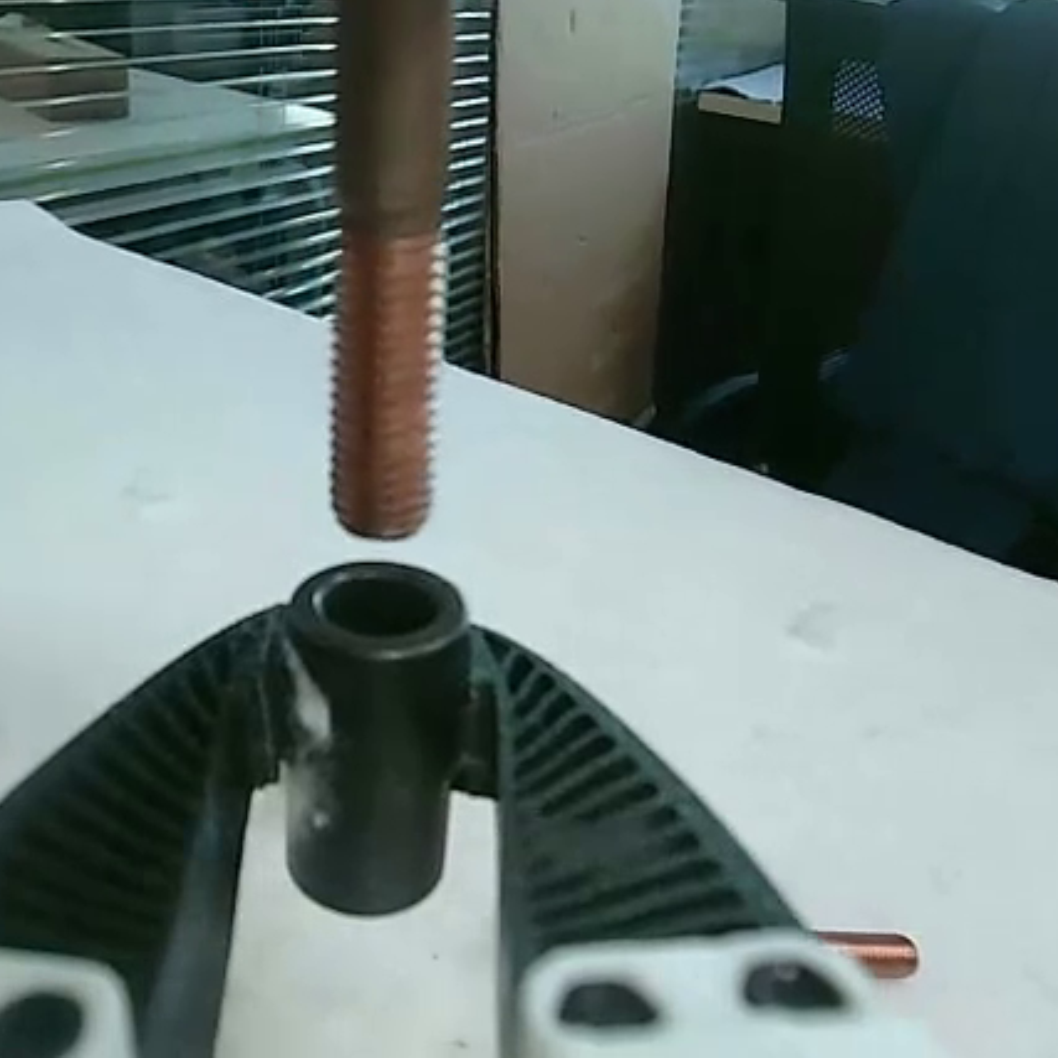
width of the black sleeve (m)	0.022
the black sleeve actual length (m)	0.040
